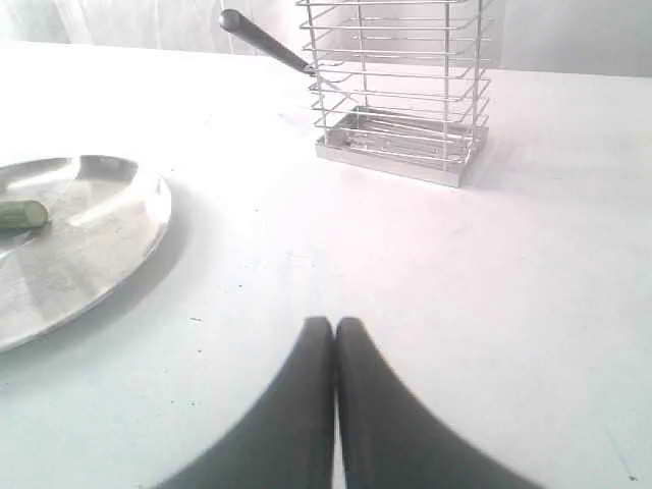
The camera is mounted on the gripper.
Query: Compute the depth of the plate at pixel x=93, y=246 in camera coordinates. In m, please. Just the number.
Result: 0.413
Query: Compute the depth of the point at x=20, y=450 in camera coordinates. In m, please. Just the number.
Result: 0.273
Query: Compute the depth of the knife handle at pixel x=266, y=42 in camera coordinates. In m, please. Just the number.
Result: 0.419
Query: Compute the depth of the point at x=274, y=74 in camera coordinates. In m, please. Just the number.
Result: 0.738
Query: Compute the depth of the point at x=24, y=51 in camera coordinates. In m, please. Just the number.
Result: 0.918
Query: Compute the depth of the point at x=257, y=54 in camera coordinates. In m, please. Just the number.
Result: 0.848
